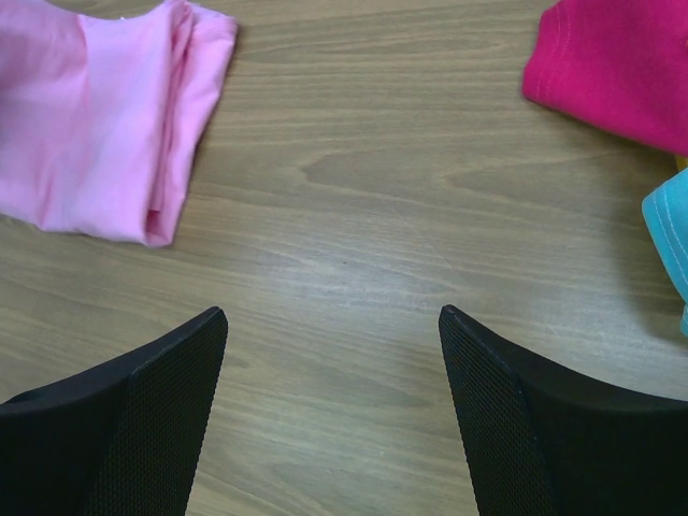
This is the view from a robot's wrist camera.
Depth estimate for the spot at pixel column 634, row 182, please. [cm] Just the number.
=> 24.0
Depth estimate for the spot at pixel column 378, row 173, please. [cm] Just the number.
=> 29.7
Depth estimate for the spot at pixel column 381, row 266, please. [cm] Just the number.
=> 28.6
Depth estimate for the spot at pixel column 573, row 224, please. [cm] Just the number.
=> 24.8
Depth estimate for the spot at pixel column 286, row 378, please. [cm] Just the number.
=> 29.8
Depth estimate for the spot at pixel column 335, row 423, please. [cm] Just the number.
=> 28.0
